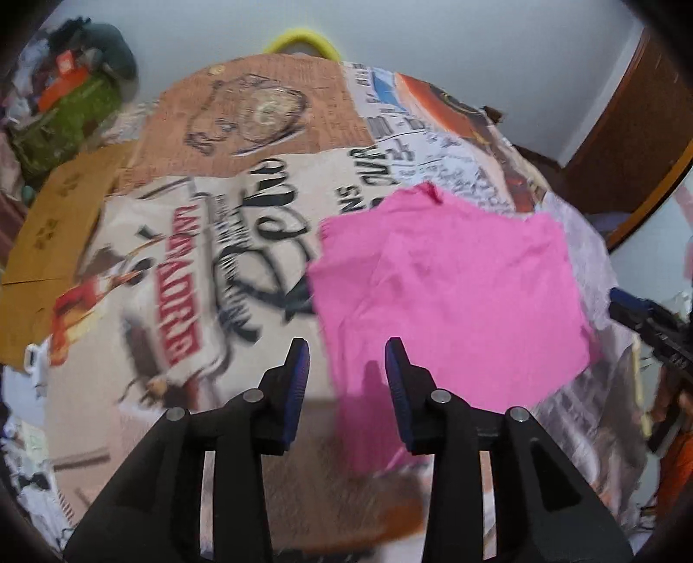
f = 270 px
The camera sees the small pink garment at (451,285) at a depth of twenty centimetres.
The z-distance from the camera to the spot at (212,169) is thirty-four centimetres.
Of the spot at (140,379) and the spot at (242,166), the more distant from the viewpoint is the spot at (242,166).
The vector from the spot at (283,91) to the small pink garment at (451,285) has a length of forty-five centimetres.
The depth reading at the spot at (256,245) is twenty-three centimetres.
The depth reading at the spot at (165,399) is fifteen centimetres.
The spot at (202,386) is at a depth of fifteen centimetres.
